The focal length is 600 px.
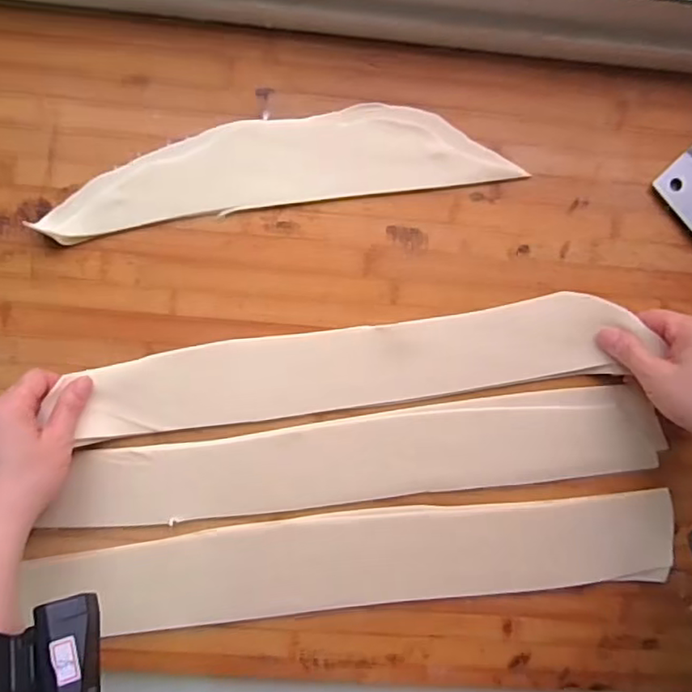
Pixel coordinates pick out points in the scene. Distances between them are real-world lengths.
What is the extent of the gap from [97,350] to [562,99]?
1.342 ft

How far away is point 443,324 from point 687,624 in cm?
32.6

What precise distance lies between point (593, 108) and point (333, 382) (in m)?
0.30

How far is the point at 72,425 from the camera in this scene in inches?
16.28

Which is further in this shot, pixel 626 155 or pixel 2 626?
pixel 626 155

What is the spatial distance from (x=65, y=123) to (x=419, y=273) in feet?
0.94

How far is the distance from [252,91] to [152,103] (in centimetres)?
7.4

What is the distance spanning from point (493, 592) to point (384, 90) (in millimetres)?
411

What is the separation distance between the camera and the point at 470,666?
475mm

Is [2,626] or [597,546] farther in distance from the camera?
[597,546]

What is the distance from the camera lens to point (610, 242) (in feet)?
1.57

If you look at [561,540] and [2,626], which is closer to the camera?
[2,626]

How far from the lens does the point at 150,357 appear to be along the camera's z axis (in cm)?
44.2

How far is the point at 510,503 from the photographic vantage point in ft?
1.58

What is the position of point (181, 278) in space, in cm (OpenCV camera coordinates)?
(-12.4, -5.0, 45.0)

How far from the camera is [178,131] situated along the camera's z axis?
45.1 centimetres

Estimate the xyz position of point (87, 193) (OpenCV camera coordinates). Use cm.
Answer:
(-18.9, -11.1, 43.8)

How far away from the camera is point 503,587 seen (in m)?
0.48

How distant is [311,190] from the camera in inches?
18.11

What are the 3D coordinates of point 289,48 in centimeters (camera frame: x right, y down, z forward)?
(-4.3, -22.6, 46.2)

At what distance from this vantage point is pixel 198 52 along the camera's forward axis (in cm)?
45.5
